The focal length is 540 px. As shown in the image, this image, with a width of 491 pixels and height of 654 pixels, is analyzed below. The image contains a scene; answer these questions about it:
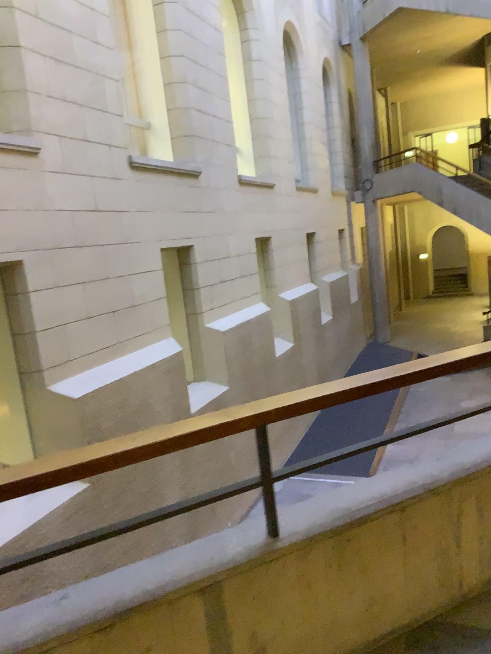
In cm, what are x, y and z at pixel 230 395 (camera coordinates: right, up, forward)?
(-5, -26, 183)

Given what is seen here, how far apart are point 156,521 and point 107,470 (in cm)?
25

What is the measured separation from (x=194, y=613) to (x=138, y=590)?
18cm

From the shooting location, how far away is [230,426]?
1.63 metres

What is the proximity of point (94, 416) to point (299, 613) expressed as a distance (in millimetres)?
922

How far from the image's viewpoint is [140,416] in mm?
1650

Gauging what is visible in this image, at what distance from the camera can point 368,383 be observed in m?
1.87

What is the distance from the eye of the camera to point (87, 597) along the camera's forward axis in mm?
1565

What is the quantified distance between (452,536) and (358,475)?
1.39 feet

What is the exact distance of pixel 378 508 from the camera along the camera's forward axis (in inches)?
74.4

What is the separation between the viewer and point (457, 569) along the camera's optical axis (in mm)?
2061

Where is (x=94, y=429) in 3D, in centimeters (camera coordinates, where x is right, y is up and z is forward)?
(-43, -32, 157)

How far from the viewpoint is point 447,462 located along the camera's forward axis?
2.13m

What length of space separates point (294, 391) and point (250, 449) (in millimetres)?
250

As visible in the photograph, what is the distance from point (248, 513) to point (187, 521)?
0.71 feet

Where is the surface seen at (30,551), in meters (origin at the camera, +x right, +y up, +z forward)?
(-0.57, -0.62, 1.46)

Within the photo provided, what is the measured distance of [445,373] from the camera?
6.50 feet

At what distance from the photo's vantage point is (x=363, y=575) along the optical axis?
1861 millimetres
